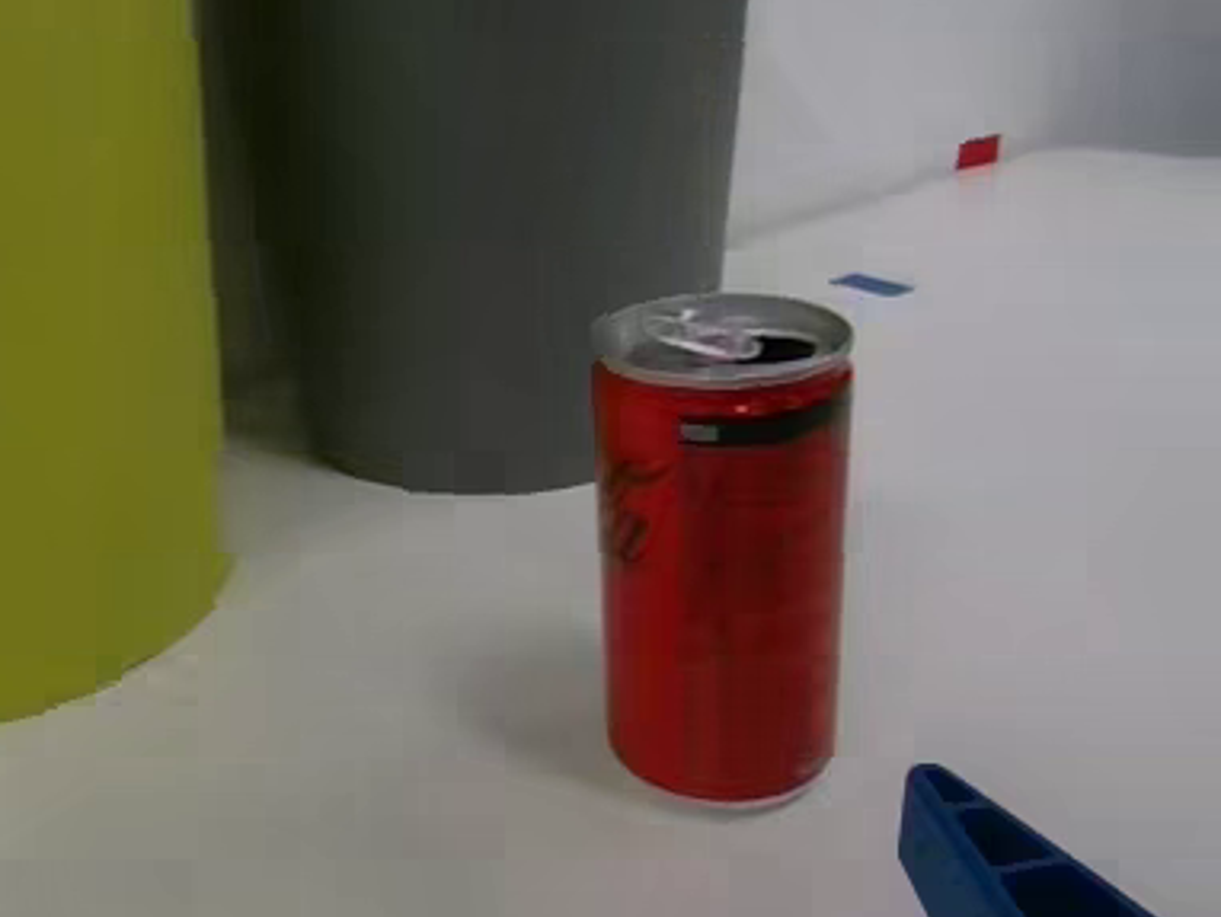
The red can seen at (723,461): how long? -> Approximately 0.110 metres
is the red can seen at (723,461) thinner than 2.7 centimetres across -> No
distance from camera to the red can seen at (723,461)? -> Approximately 0.241 metres
